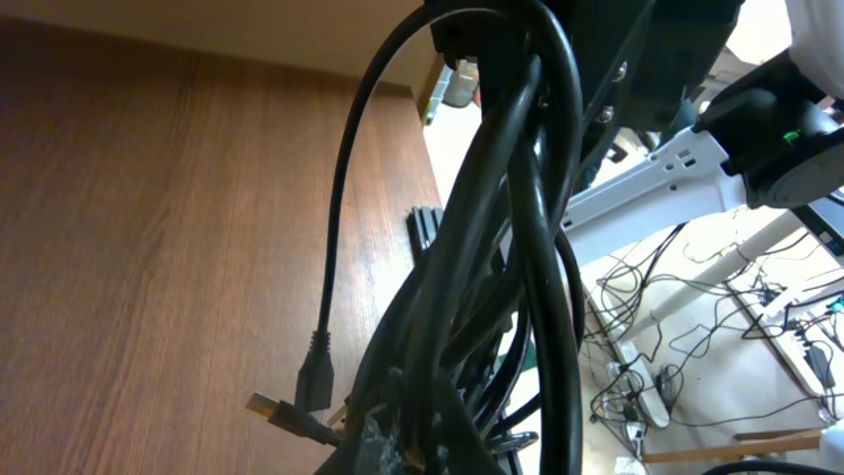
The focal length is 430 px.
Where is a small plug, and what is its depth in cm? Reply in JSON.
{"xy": [314, 383], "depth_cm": 22.3}
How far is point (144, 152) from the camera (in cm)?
57.7
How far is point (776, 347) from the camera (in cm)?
201.5
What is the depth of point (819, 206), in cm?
100.8
